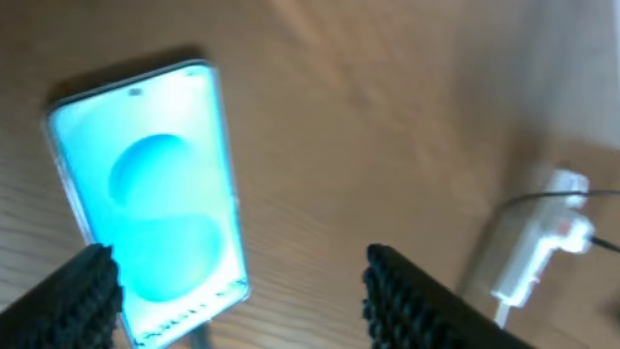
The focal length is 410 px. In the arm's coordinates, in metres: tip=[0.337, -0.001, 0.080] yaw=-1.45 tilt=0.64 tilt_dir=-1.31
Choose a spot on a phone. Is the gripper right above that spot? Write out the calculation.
Phone: at (139, 129)
Where the gripper would land: (112, 139)
Error right in the picture ~ 0.011 m
Error up in the picture ~ 0.002 m
Picture right, in the arm's axes = (cos(yaw), sin(yaw)) = (cos(-1.45), sin(-1.45)) = (0.121, -0.993)
Picture up, in the arm's axes = (-sin(yaw), cos(yaw)) = (0.993, 0.121)
Move = error right * picture right + error up * picture up = 0.011 * (0.121, -0.993) + 0.002 * (0.993, 0.121) = (0.003, -0.011) m
Target = tip + move = (0.337, -0.001) + (0.003, -0.011) = (0.340, -0.012) m
Length of the move = sqrt(0.003**2 + (-0.011)**2) = 0.011 m
Lined up (within 0.02 m)? 0.011 < 0.02, so yes
